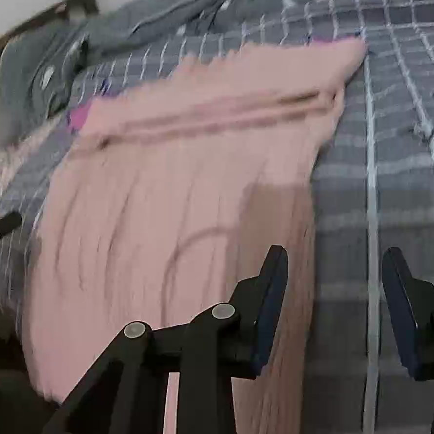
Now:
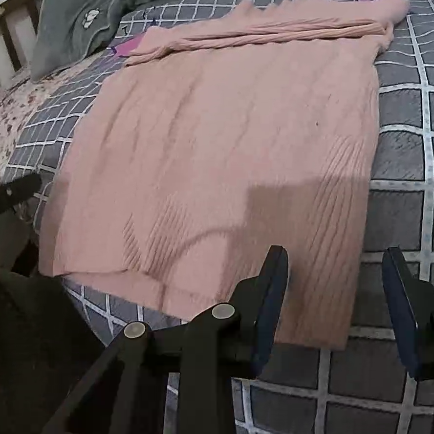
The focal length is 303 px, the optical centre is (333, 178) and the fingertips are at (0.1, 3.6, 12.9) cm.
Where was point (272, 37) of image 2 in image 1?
[206, 124]
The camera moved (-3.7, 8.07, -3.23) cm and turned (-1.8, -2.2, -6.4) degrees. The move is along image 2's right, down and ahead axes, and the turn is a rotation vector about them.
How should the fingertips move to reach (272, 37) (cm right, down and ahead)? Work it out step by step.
In image 1: (206, 124)
Lens distortion: too large to triangulate
Depth ≈ 29.4 cm
Right of the camera ≈ -6.5 cm
Down from the camera ≈ -15.0 cm
Offset = (right, down, depth) − fingertips = (-6.5, -15.0, 29.4) − (0.1, 3.6, 12.9) = (-6.6, -18.6, 16.5) cm
Is that point where the fingertips would close? no
